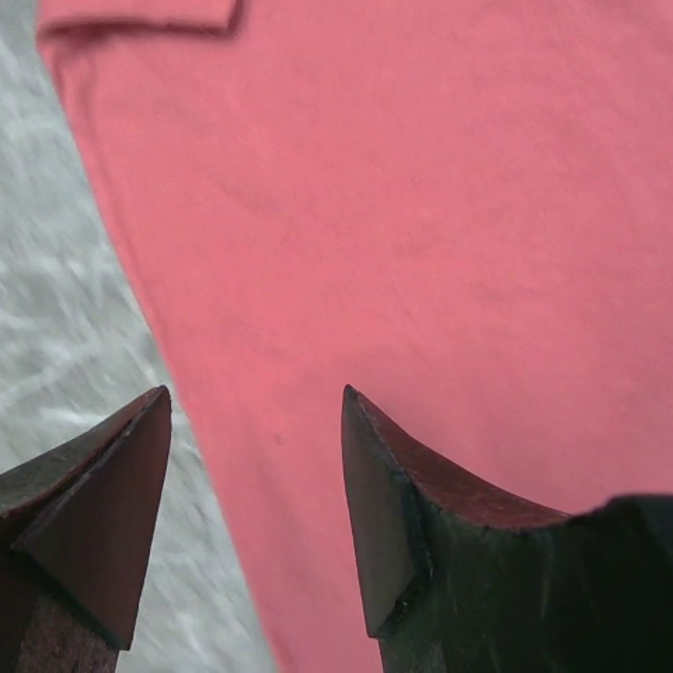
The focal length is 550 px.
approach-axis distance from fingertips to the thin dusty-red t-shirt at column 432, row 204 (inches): 4.9
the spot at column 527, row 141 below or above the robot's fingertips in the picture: above
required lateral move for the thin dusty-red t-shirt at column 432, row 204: right
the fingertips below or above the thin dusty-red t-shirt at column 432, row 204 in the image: below
